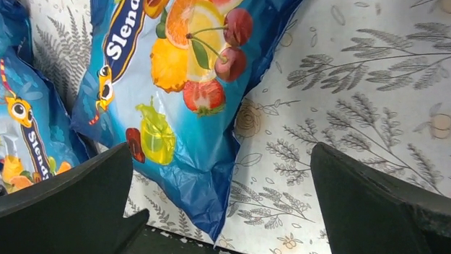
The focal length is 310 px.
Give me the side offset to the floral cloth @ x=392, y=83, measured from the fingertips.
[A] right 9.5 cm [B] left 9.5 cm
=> [A] right 9.5 cm
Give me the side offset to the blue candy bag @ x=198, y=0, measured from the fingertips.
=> Left 1.5 cm.
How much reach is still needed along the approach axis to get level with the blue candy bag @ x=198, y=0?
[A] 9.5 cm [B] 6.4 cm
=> [A] 9.5 cm
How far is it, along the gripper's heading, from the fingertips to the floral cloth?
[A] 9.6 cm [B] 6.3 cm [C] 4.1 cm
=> [C] 4.1 cm
